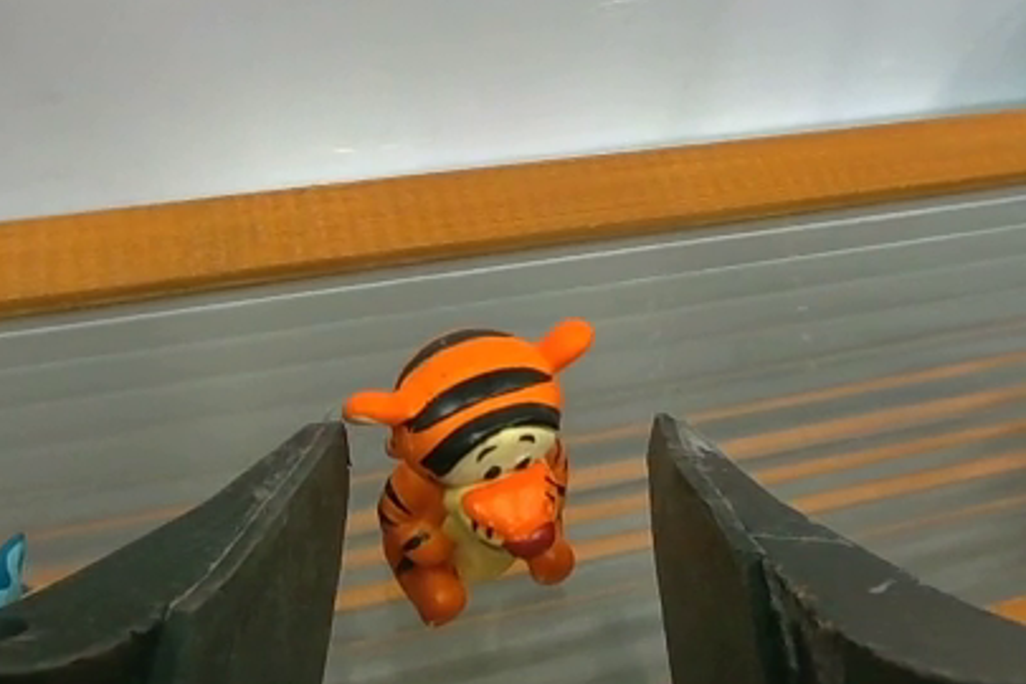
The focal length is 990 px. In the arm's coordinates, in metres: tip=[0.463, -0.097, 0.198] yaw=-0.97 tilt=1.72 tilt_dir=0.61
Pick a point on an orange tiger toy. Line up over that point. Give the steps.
Orange tiger toy: pixel (469, 505)
Spot straight below the gripper: (492, 445)
Error right in the image ≈ -0.004 m
Error up in the image ≈ -0.020 m
Image right, in the arm's axes = (cos(yaw), sin(yaw)) = (cos(-0.97), sin(-0.97)) = (0.565, -0.825)
Image up, in the arm's axes = (-sin(yaw), cos(yaw)) = (0.825, 0.565)
Move = error right × image right + error up × image up = -0.004 × (0.565, -0.825) + (-0.020) × (0.825, 0.565) = (-0.019, -0.008) m
Target = tip + move = (0.463, -0.097) + (-0.019, -0.008) = (0.444, -0.105) m
Distance to move = √((-0.019)² + (-0.008)²) = 0.021 m
Already lined up (within 0.02 m)? 0.021 ≥ 0.02, so no
